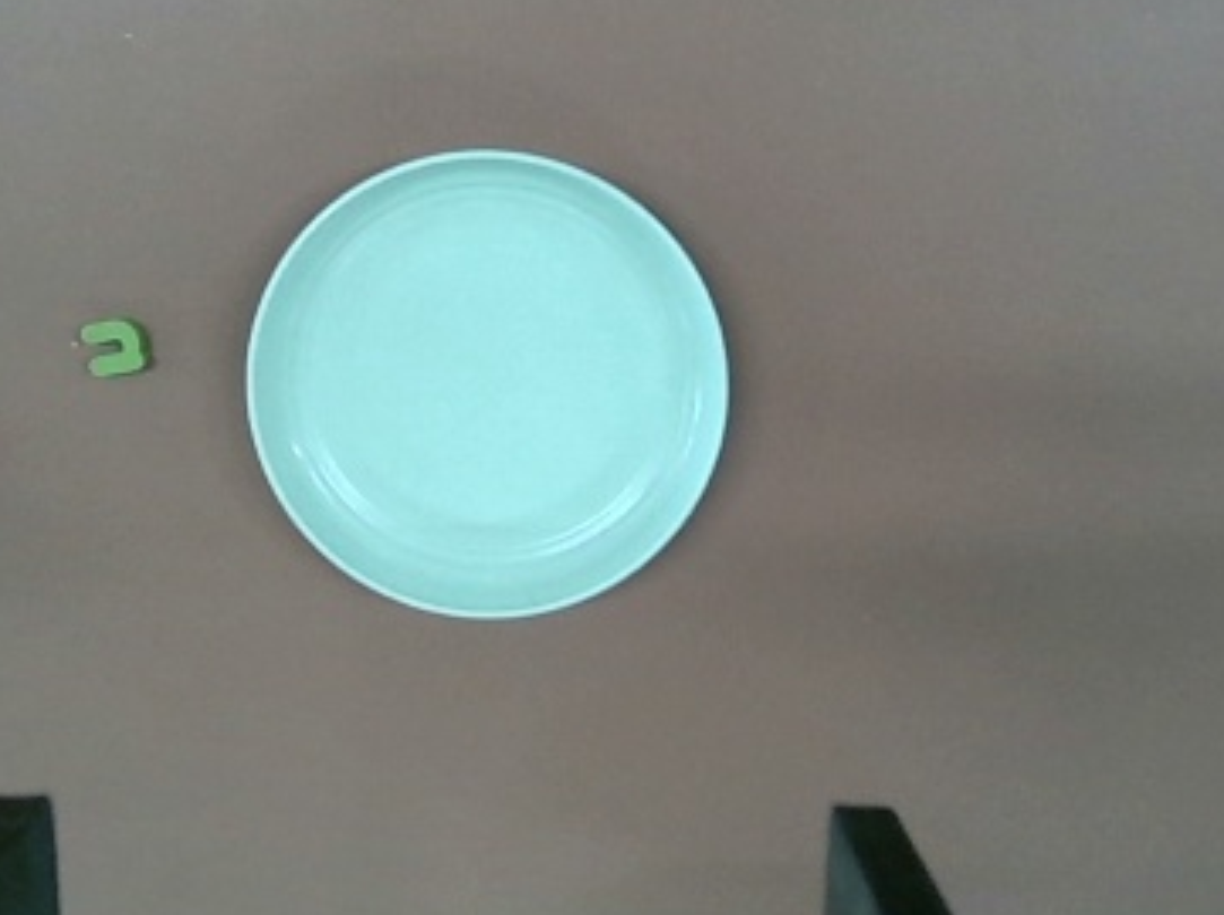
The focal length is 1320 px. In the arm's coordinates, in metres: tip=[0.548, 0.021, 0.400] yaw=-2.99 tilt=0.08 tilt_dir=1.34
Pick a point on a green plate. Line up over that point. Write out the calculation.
Green plate: pixel (489, 384)
Going straight down, the gripper lands at: (534, 320)
Offset right in the image ~ -0.019 m
Offset up in the image ~ -0.027 m
Image right, in the arm's axes = (cos(yaw), sin(yaw)) = (cos(-2.99), sin(-2.99)) = (-0.989, -0.151)
Image up, in the arm's axes = (-sin(yaw), cos(yaw)) = (0.151, -0.989)
Move = offset right * image right + offset up * image up = -0.019 * (-0.989, -0.151) + (-0.027) * (0.151, -0.989) = (0.015, 0.030) m
Target = tip + move = (0.548, 0.021) + (0.015, 0.030) = (0.563, 0.051) m
Distance to move = sqrt(0.015**2 + 0.030**2) = 0.034 m
Lined up before moving (within 0.02 m)? 0.034 >= 0.02, so no
